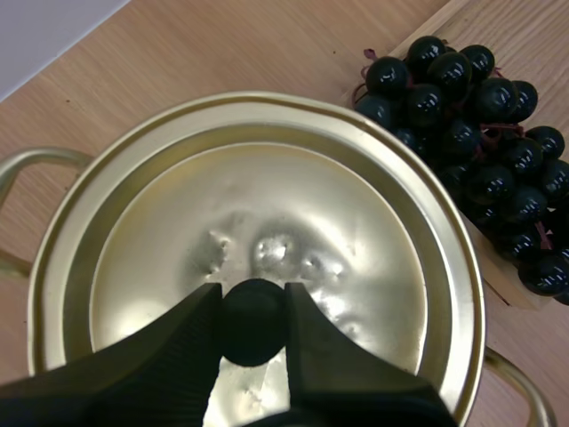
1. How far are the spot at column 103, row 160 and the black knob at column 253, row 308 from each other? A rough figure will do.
81 mm
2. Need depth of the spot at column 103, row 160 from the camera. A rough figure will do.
133 mm
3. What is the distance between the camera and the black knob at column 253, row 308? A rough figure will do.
118 mm
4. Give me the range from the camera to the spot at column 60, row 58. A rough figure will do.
219 mm
